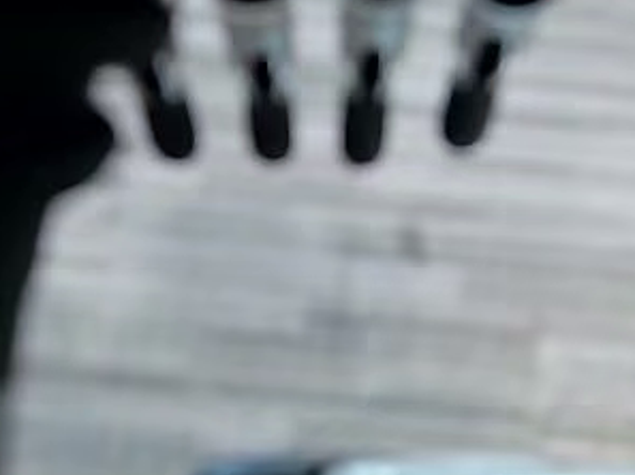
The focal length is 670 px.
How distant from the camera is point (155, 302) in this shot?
2.039ft

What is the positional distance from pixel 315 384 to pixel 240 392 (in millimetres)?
66

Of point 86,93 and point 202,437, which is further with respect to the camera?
point 202,437

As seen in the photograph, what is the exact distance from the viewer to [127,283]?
2.063 ft

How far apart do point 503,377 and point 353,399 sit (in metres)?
0.14

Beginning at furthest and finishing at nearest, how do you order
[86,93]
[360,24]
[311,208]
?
[311,208] → [360,24] → [86,93]

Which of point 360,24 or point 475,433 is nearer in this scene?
point 360,24

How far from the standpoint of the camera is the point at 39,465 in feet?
1.86

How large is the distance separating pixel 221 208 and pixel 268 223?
49 millimetres

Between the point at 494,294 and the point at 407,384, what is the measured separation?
120 mm

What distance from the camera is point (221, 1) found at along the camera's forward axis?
0.13 metres

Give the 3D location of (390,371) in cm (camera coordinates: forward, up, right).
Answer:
(59.3, -11.9, 6.5)

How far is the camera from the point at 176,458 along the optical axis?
566mm

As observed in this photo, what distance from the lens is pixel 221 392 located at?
0.59m

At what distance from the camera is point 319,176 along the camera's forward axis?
0.67 metres

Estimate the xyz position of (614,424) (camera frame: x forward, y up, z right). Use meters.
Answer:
(0.570, -0.162, 0.257)

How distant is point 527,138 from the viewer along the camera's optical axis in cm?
68.6

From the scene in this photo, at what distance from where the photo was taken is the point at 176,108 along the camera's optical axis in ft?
0.49

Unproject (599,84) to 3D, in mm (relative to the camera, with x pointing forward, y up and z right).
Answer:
(712, 161, 299)

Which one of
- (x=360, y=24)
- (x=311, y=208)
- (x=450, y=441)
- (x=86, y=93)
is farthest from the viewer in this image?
(x=311, y=208)

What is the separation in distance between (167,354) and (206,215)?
139 mm

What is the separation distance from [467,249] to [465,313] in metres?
0.06

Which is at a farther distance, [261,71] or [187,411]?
[187,411]
